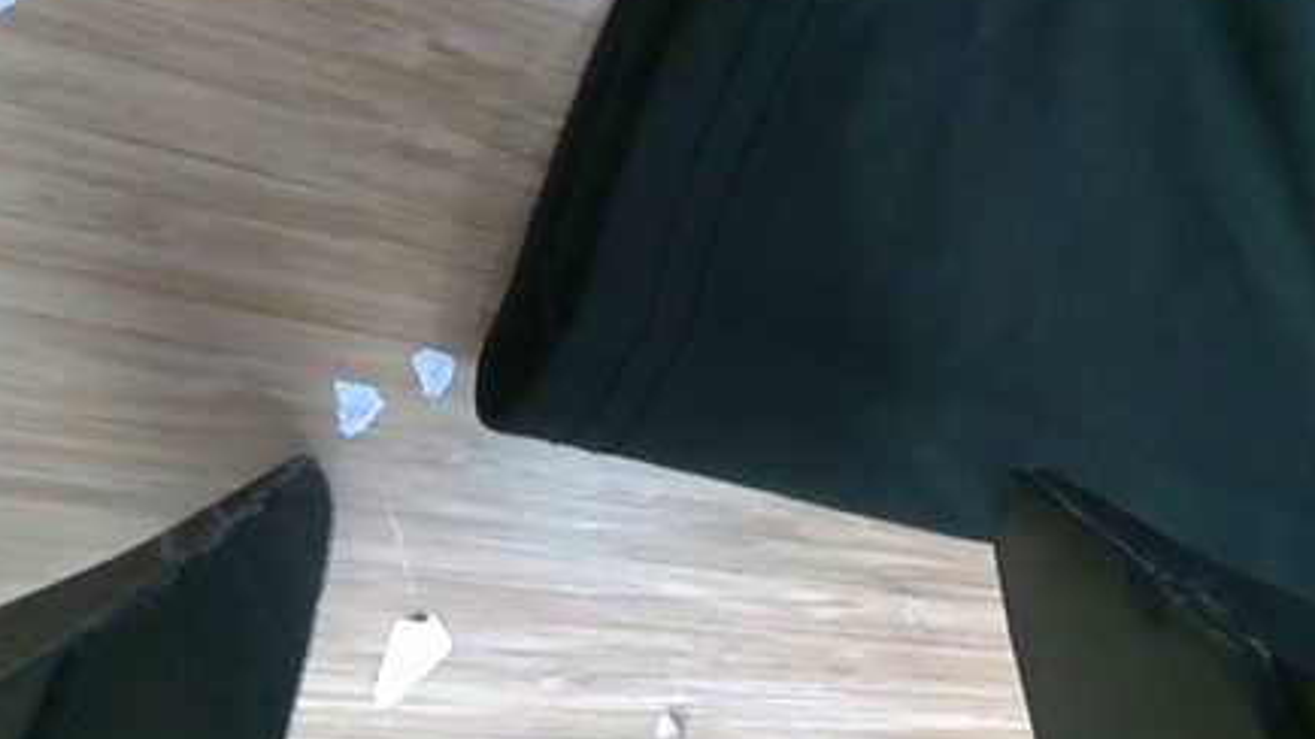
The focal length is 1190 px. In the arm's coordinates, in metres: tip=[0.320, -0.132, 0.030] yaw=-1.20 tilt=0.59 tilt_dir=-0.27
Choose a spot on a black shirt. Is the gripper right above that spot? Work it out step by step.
Black shirt: pixel (1089, 131)
Where the gripper would land: (629, 442)
Error right in the image ~ 0.070 m
Error up in the image ~ 0.037 m
Image right, in the arm's axes = (cos(yaw), sin(yaw)) = (cos(-1.20), sin(-1.20)) = (0.362, -0.932)
Image up, in the arm's axes = (-sin(yaw), cos(yaw)) = (0.932, 0.362)
Move = error right * image right + error up * image up = 0.070 * (0.362, -0.932) + 0.037 * (0.932, 0.362) = (0.060, -0.052) m
Target = tip + move = (0.320, -0.132) + (0.060, -0.052) = (0.380, -0.184) m
Length of the move = sqrt(0.060**2 + (-0.052)**2) = 0.079 m
Lined up (within 0.02 m)? 0.079 >= 0.02, so no
